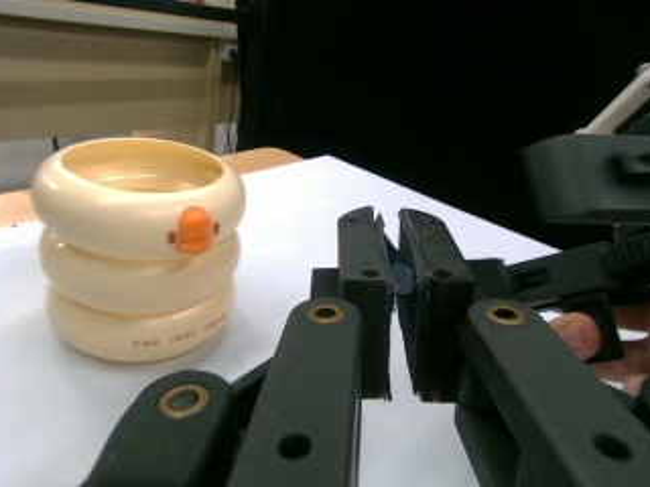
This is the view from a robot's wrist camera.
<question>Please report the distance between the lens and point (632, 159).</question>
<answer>That's 12.6 cm.</answer>
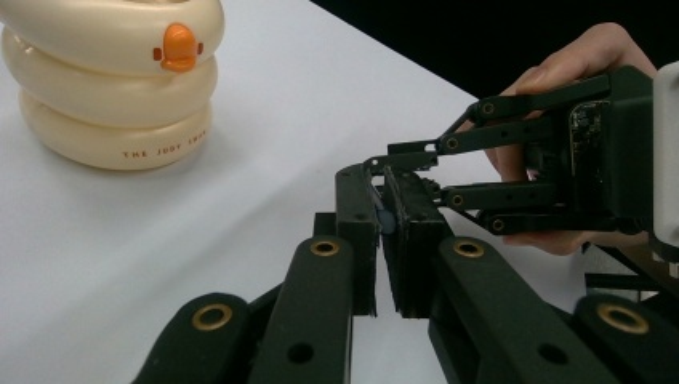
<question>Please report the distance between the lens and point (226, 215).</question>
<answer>That's 21.5 cm.</answer>
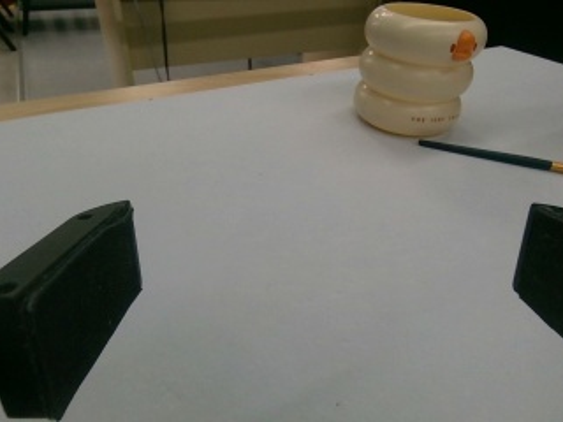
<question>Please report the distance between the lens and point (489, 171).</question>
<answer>That's 31.5 cm.</answer>
